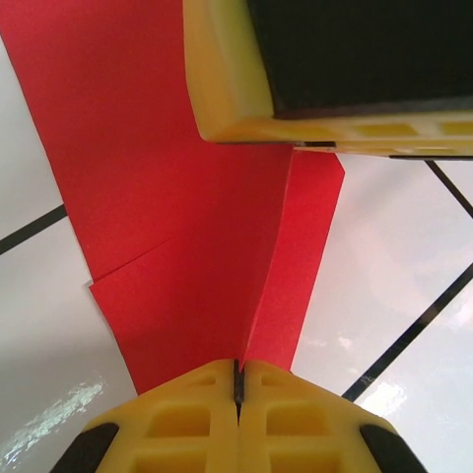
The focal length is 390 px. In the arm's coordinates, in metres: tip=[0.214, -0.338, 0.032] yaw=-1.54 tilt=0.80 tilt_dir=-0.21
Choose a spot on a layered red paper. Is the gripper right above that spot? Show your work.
Layered red paper: at (201, 236)
Going straight down, the gripper lands at: (219, 377)
Offset right in the picture ≈ -0.008 m
Offset up in the picture ≈ 0.042 m
Picture right, in the arm's axes = (cos(yaw), sin(yaw)) = (cos(-1.54), sin(-1.54)) = (0.031, -1.000)
Picture up, in the arm's axes = (-sin(yaw), cos(yaw)) = (1.000, 0.031)
Move = offset right × picture right + offset up × picture up = -0.008 × (0.031, -1.000) + 0.042 × (1.000, 0.031) = (0.042, 0.009) m
Target = tip + move = (0.214, -0.338) + (0.042, 0.009) = (0.256, -0.329) m
Length of the move = √(0.042² + 0.009²) = 0.043 m
Lined up (within 0.02 m)? 0.043 ≥ 0.02, so no
